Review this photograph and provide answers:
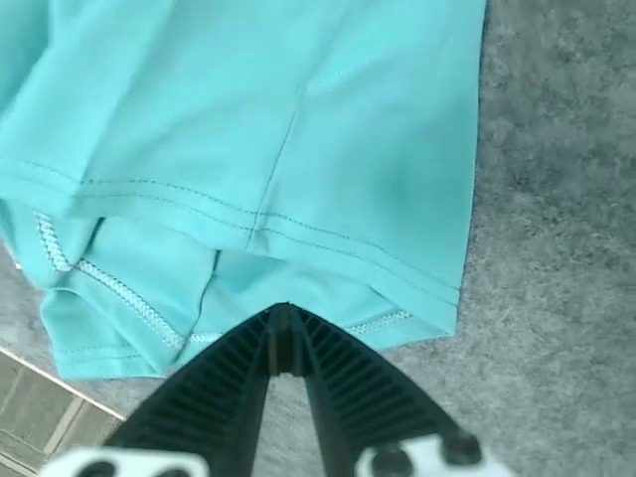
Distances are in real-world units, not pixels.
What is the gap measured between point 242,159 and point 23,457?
51.68 inches

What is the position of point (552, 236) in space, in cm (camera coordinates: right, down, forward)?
(9.7, -0.2, 18.6)

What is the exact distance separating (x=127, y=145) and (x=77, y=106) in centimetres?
1.7

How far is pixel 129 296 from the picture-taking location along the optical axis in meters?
0.196

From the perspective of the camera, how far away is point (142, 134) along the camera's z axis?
0.138 meters

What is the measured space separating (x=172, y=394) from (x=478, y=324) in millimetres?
147

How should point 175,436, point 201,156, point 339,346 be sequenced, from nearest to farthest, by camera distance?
point 175,436, point 339,346, point 201,156

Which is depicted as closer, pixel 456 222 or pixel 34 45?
pixel 34 45

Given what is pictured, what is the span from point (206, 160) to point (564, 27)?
0.137 m

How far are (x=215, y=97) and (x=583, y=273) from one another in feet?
0.535

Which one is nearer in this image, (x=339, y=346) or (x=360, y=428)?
(x=360, y=428)

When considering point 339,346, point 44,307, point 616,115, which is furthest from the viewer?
point 44,307

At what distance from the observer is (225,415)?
8.8cm

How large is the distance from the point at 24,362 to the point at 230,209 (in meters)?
0.145

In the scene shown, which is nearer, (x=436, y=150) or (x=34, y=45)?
(x=34, y=45)

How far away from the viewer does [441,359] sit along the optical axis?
0.675 feet

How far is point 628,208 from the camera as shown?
180mm

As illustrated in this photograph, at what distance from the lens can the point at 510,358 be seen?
0.667ft

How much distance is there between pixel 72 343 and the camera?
0.652 ft

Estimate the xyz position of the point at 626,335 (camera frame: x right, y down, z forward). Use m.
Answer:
(0.136, 0.042, 0.197)

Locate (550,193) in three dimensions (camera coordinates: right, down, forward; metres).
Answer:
(0.094, -0.019, 0.181)

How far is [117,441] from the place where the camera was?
0.080 metres

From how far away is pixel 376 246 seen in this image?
18.6cm
